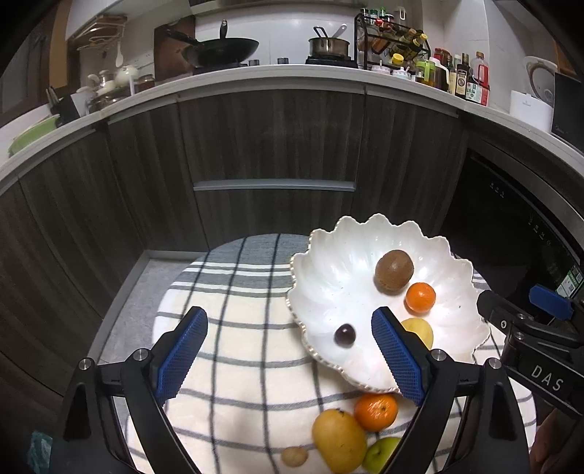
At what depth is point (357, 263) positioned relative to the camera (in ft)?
1.16

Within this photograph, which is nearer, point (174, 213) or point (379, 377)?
point (379, 377)

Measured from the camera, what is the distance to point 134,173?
71.4cm

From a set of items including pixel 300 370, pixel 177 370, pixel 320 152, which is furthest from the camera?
pixel 320 152

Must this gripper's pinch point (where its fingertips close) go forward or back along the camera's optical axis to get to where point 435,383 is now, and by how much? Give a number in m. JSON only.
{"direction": "back", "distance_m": 0.079}

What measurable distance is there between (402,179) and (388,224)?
468 millimetres

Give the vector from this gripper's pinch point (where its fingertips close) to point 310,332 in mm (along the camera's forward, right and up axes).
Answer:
(105, 24, -58)

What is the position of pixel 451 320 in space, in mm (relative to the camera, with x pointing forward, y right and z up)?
(256, 238, -107)

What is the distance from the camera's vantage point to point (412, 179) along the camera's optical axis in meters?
0.70

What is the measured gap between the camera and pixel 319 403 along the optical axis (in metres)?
0.21

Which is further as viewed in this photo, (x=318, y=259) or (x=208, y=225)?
(x=208, y=225)

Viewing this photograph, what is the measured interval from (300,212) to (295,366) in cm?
64.0

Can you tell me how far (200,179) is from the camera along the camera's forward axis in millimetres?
750

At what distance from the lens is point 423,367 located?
0.06m

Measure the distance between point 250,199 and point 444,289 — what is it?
2.239 feet

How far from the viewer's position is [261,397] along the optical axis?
213mm

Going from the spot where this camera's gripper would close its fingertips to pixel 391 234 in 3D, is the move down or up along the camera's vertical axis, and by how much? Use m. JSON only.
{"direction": "up", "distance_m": 0.058}

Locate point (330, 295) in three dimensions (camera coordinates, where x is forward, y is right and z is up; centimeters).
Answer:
(31.4, 5.9, -6.9)

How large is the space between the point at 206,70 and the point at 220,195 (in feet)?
1.79

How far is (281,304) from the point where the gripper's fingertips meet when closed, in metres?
0.19

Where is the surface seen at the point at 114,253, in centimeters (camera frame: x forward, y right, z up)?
(76.3, -76.5, -2.6)

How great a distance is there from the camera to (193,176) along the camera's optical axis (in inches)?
29.16

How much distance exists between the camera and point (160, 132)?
61.5cm

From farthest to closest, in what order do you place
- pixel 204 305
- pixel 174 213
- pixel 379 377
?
pixel 174 213
pixel 204 305
pixel 379 377

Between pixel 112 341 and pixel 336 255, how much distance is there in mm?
992

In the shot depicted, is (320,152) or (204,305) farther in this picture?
(320,152)

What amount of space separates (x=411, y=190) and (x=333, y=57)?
60.5cm
